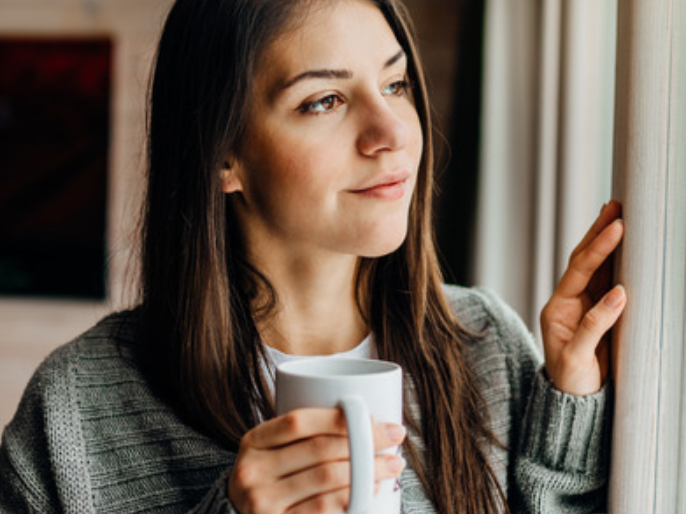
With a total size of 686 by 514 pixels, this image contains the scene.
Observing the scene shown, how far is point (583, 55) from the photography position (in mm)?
1598

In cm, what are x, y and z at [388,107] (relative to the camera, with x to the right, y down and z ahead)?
(5, -16, 92)

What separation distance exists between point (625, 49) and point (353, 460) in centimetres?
45

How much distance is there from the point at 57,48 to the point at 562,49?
6.70ft

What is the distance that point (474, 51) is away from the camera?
2261 millimetres

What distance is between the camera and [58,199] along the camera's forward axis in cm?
303

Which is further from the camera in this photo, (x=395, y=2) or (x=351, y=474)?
(x=395, y=2)

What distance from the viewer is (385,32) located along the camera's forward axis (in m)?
0.97

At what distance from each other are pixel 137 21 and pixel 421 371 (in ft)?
8.02

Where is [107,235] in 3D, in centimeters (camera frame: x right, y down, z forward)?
(-86, -8, 304)

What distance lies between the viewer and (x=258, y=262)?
104cm

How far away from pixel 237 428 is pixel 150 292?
222 mm

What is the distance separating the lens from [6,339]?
123 inches

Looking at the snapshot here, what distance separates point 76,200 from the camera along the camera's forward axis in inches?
119

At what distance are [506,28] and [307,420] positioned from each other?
1.53m

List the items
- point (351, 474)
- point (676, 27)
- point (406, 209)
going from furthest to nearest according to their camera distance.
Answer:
1. point (406, 209)
2. point (676, 27)
3. point (351, 474)

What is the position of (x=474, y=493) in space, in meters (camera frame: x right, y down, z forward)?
(0.14, 0.26, 0.92)

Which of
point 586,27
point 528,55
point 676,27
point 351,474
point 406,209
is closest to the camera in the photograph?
point 351,474

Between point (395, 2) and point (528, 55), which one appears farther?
point (528, 55)

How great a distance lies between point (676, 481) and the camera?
78cm

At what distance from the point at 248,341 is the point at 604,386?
0.40 meters

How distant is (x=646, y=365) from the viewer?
0.79 meters
